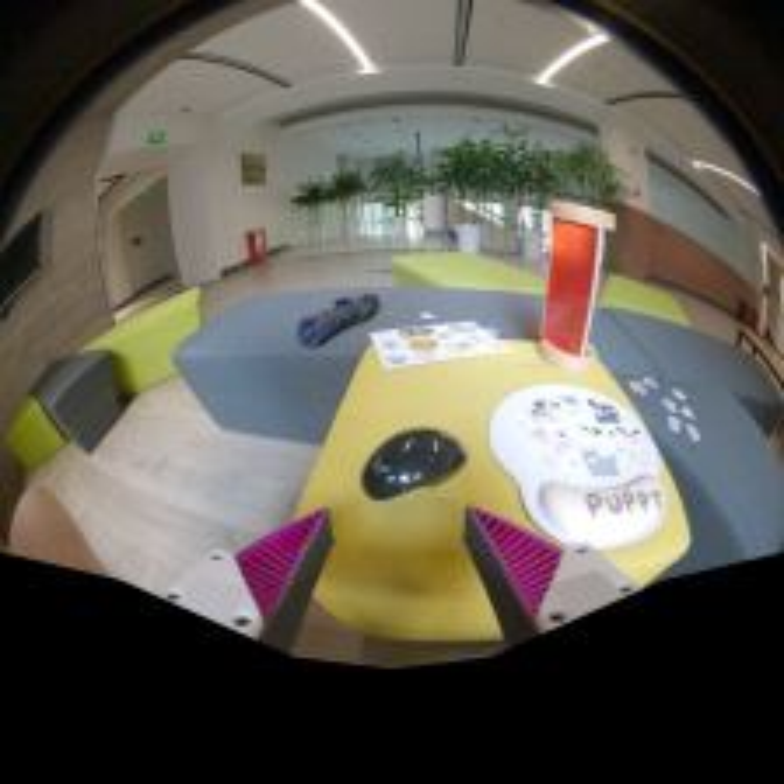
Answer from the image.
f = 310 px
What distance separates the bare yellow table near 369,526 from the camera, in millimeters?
roughly 239 millimeters
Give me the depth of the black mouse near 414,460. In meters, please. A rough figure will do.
roughly 0.26 meters
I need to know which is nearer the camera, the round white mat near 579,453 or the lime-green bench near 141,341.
the round white mat
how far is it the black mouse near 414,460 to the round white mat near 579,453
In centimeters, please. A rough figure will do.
roughly 18 centimeters
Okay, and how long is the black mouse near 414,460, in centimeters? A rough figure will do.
roughly 9 centimeters
